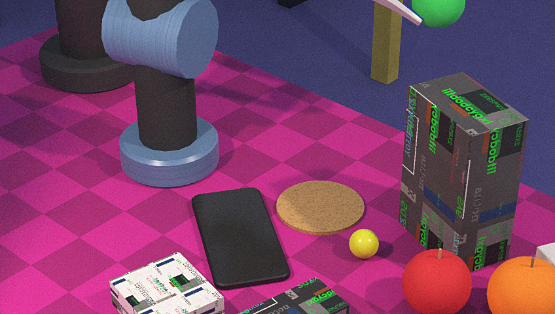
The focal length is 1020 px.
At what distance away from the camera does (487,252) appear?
0.978 meters

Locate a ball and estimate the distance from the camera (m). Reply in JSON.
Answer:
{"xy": [364, 243], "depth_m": 0.982}

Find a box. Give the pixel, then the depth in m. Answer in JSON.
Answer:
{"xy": [461, 169], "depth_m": 0.915}

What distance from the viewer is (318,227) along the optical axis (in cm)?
103.6

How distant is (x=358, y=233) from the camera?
0.989 metres

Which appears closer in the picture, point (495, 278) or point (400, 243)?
point (495, 278)

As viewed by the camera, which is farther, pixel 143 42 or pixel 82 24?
pixel 82 24

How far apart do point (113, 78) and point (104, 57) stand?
3.1cm

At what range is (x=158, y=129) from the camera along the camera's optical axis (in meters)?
1.085

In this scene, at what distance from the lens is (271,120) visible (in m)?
1.220

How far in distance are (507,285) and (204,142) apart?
1.254ft

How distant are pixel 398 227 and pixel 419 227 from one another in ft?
0.109

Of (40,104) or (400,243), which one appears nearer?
(400,243)

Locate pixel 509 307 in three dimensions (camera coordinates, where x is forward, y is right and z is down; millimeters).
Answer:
(879, 199, 129)

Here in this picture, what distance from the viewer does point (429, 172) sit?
967mm

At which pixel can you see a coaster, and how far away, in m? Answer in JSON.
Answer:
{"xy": [320, 207], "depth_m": 1.064}

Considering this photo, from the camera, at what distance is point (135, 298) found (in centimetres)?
90.7

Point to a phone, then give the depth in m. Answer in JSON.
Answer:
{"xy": [239, 239], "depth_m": 1.013}

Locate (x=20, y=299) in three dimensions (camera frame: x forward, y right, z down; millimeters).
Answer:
(951, -239, 132)

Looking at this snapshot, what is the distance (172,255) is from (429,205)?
250 millimetres

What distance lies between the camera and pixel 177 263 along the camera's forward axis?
0.947 meters
